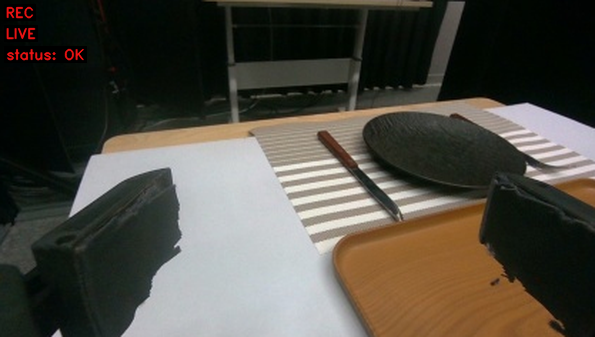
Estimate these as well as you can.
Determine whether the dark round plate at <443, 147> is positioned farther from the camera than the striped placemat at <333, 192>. Yes
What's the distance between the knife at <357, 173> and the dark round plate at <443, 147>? 15.1 cm
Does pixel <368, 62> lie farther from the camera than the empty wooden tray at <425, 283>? Yes
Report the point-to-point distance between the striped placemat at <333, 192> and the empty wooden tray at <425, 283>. 13.9 cm
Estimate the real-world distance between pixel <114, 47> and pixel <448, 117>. 182.2 cm
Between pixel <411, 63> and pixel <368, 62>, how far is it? 37.2 cm
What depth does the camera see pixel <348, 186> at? 36.5 cm
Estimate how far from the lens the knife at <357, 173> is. 37.9 cm
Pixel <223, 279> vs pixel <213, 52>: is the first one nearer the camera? Yes
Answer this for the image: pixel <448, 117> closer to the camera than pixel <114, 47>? Yes
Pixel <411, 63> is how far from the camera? 241.8 cm
